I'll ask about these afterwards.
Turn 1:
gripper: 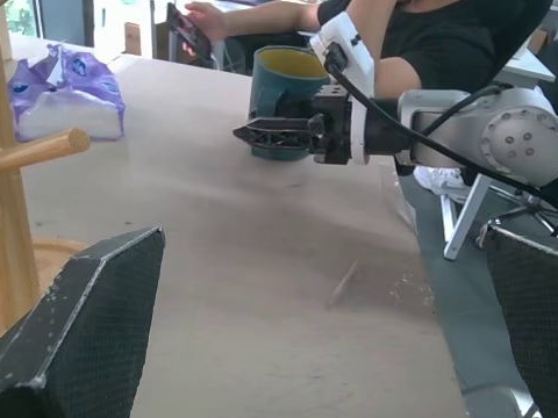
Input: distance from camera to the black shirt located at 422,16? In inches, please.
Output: 33.9
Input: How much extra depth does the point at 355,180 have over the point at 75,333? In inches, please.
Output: 16.2
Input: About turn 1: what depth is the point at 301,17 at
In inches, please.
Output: 41.7
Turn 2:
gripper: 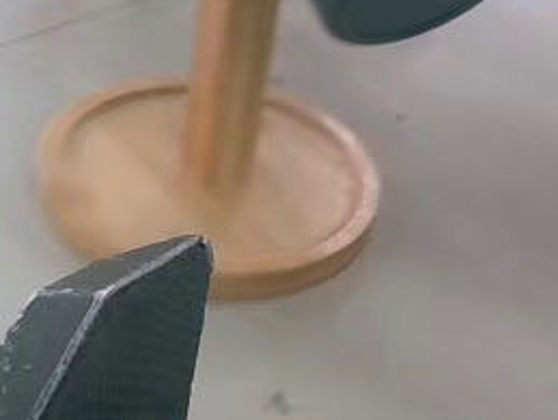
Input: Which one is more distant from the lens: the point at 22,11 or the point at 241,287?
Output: point at 22,11
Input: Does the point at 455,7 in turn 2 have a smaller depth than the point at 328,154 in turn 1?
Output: Yep.
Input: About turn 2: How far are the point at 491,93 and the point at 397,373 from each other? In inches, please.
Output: 8.6
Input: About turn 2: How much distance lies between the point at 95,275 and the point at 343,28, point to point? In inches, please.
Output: 7.8
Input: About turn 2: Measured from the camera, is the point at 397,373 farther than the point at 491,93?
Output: Nope.
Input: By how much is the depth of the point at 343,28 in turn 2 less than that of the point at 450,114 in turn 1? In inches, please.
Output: 2.3
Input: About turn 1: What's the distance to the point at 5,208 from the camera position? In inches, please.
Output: 8.3
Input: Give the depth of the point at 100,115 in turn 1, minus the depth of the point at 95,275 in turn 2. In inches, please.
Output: 14.0
